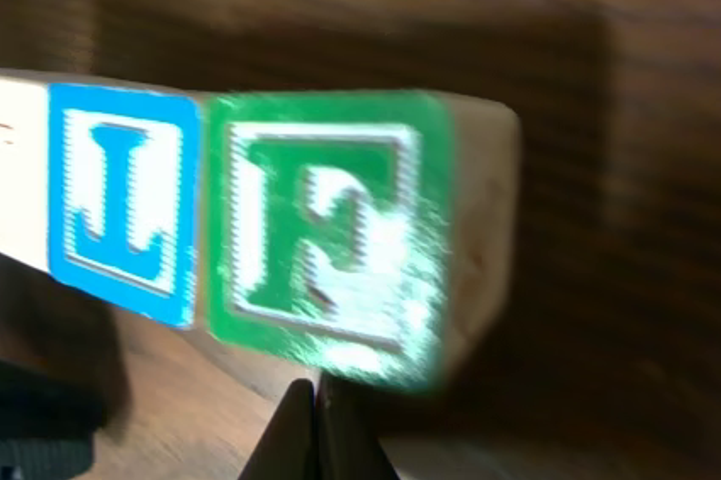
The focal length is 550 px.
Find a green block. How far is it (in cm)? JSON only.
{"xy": [328, 175], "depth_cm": 5.5}
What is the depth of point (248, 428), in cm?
10.9
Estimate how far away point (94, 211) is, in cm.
7.6
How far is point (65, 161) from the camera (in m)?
0.078
